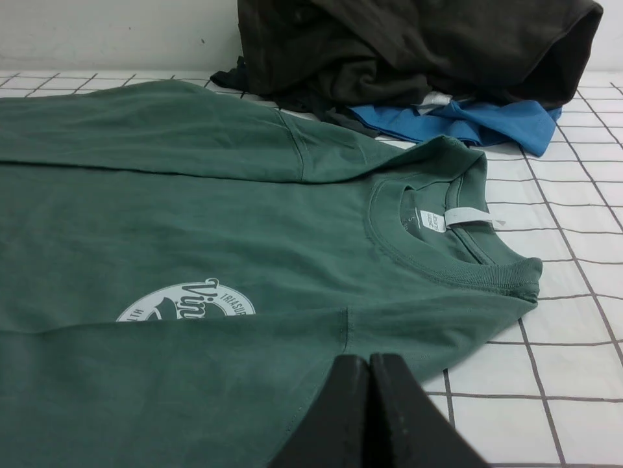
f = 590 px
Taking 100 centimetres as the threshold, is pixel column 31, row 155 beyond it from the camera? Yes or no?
no

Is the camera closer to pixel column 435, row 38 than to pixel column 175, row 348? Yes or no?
no

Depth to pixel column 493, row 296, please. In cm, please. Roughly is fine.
35 centimetres

